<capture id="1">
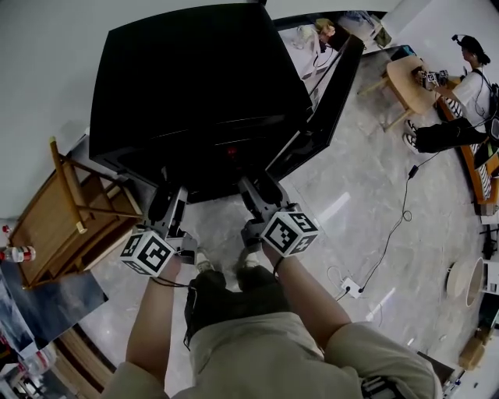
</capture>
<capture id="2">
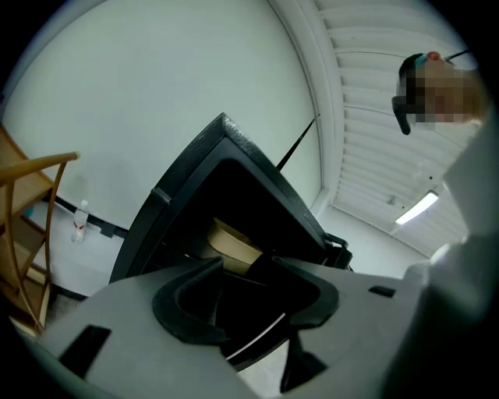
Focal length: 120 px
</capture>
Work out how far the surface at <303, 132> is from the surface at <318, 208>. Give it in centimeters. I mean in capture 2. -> about 187 cm
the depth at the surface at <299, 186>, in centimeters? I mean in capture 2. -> about 166 cm
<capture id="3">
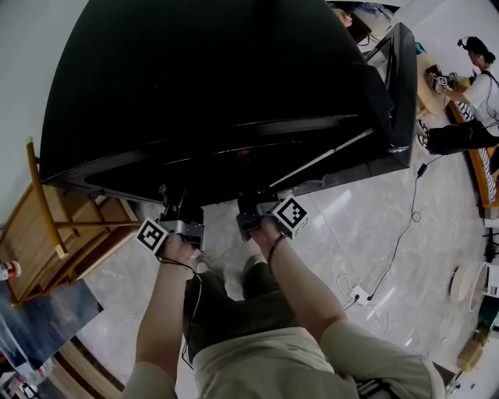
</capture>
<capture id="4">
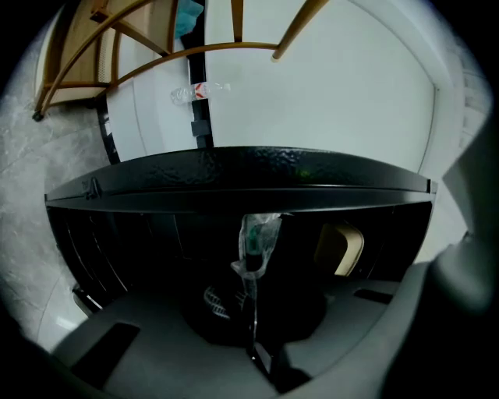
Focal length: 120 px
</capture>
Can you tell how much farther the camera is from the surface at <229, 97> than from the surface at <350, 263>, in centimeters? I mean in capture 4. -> about 22 cm
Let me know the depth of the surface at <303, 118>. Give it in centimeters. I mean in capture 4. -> about 49 cm
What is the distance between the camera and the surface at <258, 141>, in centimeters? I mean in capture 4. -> about 56 cm
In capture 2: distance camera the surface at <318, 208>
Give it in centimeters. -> about 249 cm
